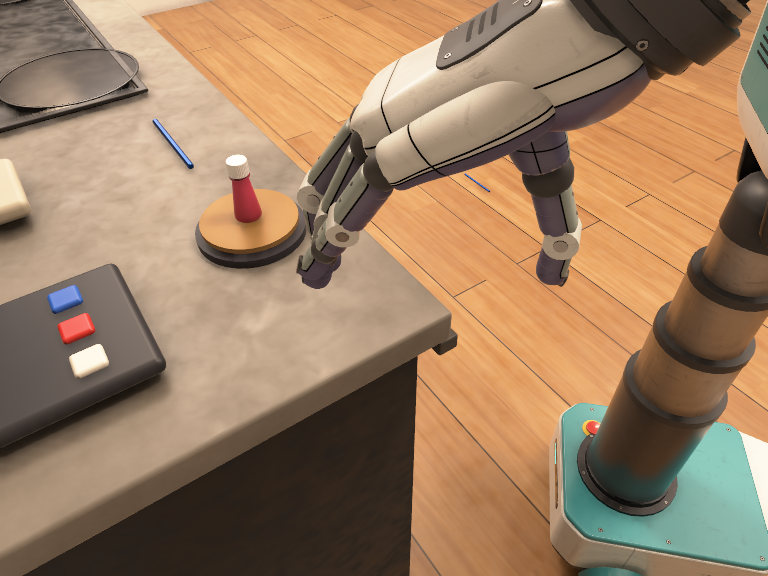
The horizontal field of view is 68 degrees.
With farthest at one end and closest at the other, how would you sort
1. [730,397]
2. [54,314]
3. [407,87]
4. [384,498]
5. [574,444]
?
1. [730,397]
2. [574,444]
3. [384,498]
4. [54,314]
5. [407,87]

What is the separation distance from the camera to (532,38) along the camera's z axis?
0.181 meters

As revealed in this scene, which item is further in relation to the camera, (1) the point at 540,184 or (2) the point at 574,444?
(2) the point at 574,444

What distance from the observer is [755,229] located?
70.1cm

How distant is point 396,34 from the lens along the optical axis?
3431mm

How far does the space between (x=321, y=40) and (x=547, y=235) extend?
11.354 ft

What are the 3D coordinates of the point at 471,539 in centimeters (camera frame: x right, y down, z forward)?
(20.0, 57.5, 131.2)

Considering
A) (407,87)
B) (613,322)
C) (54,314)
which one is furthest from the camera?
(613,322)

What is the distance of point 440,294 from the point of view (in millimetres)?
1873

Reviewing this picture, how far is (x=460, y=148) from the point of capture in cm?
19.2

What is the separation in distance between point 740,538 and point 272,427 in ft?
3.387

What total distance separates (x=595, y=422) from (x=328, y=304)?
0.906 metres

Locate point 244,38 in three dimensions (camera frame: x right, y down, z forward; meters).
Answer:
(-0.833, -1.490, 3.429)

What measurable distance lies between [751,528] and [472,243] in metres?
1.200

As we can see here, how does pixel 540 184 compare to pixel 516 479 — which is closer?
pixel 540 184

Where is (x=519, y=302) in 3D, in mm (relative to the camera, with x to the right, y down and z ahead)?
(434, 46, 1841)

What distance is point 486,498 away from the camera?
1.380 meters

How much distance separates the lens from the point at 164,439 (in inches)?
18.44

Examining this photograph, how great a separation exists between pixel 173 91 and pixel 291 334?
56.9 cm

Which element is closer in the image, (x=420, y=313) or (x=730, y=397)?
(x=420, y=313)

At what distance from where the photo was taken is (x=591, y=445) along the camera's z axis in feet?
3.879

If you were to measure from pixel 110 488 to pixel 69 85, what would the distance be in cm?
73.0

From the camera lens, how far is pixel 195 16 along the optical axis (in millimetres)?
3703
